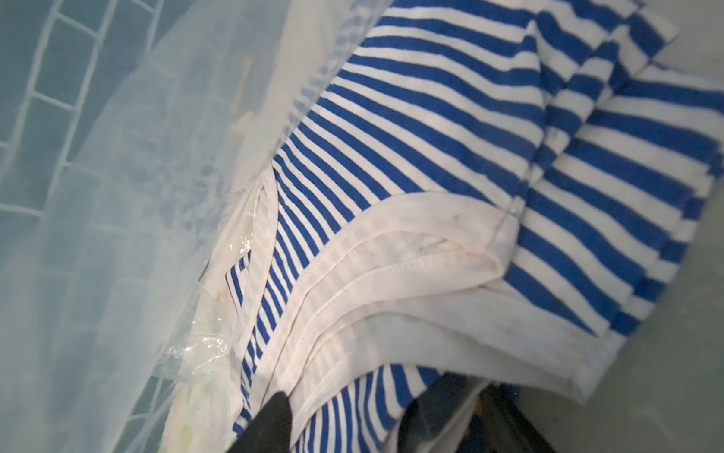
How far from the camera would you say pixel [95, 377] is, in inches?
Looks like 16.7 inches.
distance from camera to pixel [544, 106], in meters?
Looks like 0.090 meters.
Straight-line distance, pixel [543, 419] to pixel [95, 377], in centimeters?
That's roughly 56.0 centimeters.
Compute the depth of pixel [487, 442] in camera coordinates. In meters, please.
Looks like 0.085 meters.
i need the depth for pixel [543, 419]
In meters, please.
Looks like 0.085 meters.
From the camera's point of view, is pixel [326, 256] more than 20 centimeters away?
no
